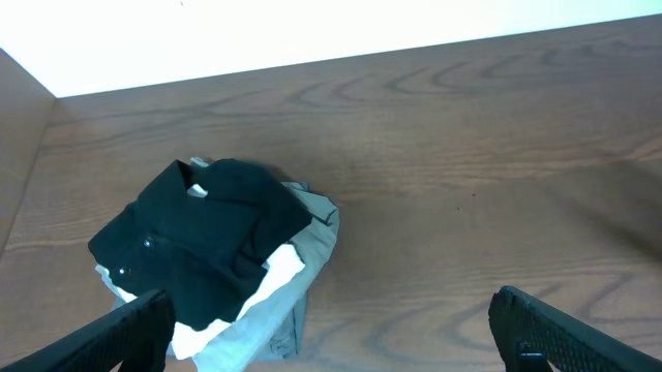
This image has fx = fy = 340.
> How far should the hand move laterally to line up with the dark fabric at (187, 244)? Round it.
Maybe 0.17 m left.
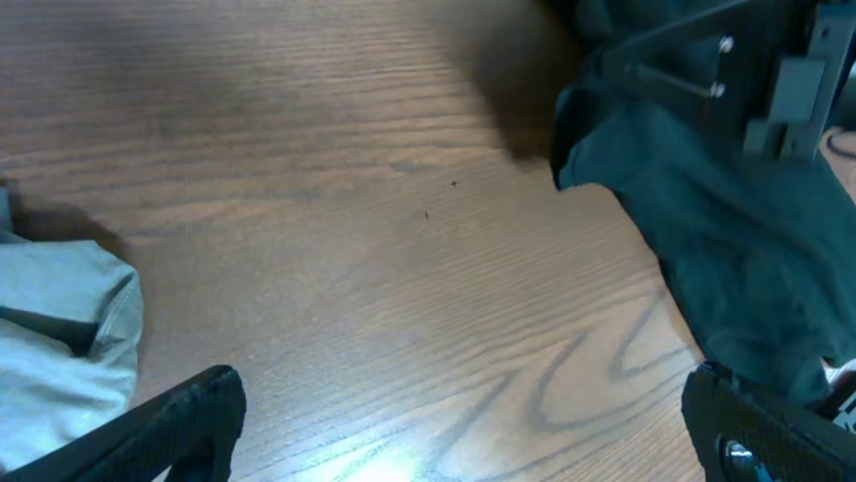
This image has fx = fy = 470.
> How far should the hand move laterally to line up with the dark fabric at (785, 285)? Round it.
Maybe 0.29 m right.
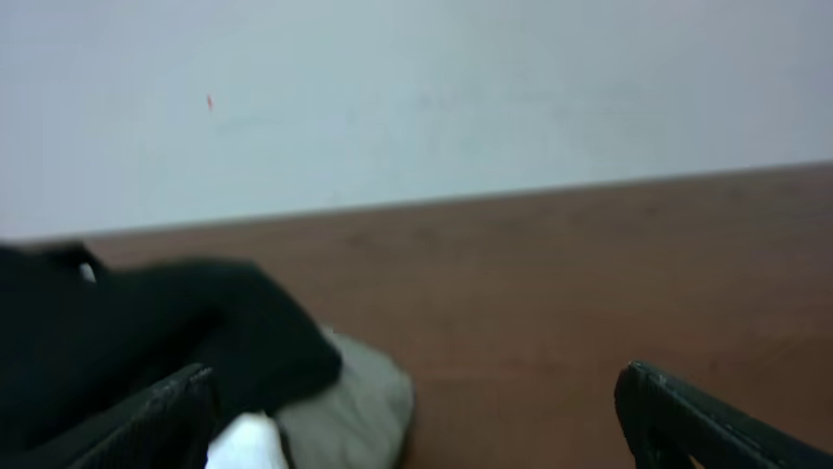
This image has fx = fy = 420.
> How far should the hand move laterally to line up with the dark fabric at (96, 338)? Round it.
Maybe 0.14 m left.
